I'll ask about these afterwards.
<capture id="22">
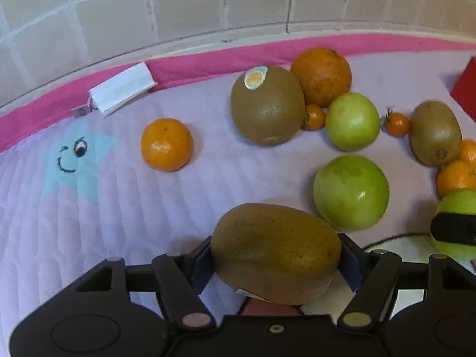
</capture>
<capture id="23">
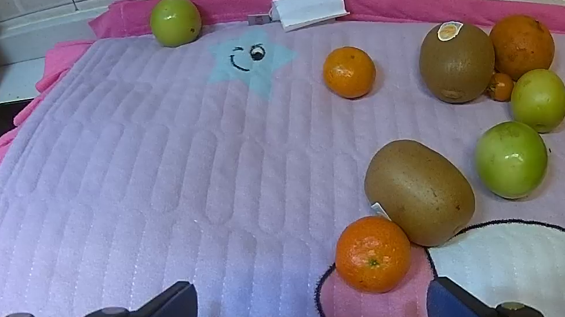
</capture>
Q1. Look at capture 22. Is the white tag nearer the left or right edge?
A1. left

